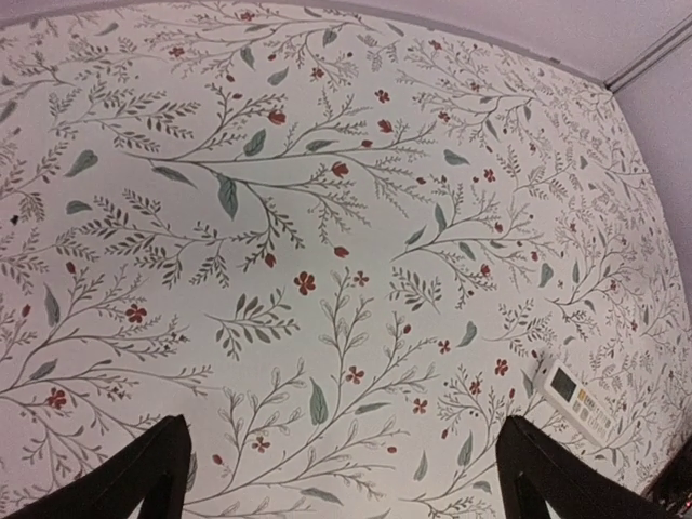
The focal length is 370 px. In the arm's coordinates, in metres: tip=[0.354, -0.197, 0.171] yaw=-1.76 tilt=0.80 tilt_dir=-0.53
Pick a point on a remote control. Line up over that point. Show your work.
Remote control: at (560, 388)
Spot straight below the gripper: (267, 396)
Offset right in the picture ~ 0.274 m
Offset up in the picture ~ -0.013 m (measured parallel to the ground, though from here the point appears above the landing spot)
Picture right, in the arm's axes = (cos(yaw), sin(yaw)) = (cos(-1.76), sin(-1.76)) = (-0.188, -0.982)
Picture up, in the arm's axes = (-sin(yaw), cos(yaw)) = (0.982, -0.188)
Move = offset right * picture right + offset up * picture up = 0.274 * (-0.188, -0.982) + (-0.013) * (0.982, -0.188) = (-0.064, -0.267) m
Target = tip + move = (0.354, -0.197) + (-0.064, -0.267) = (0.290, -0.464) m
Distance to move = sqrt((-0.064)**2 + (-0.267)**2) = 0.275 m
Lined up before moving (within 0.02 m)? 0.275 >= 0.02, so no
